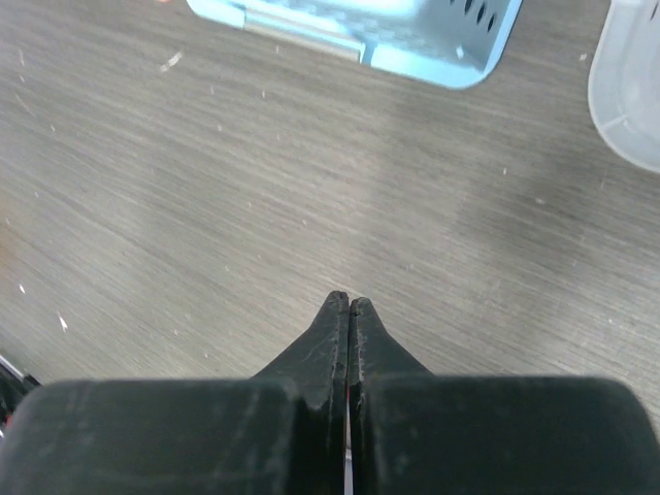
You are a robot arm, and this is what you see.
Which has the larger distance to the camera, pixel column 162, row 463 or pixel column 117, row 226?
pixel column 117, row 226
Estimate depth: pixel column 340, row 383. [mm]
78 mm
Where along the depth axis is pixel column 151, row 192, counting from the camera in mm?
349 mm
How far apart, point to point, are pixel column 151, row 192 and pixel column 117, row 226 in mm?
56 mm
depth of pixel column 81, row 366
[mm]
454 mm
depth from camera for pixel column 284, row 403
[mm]
39 mm
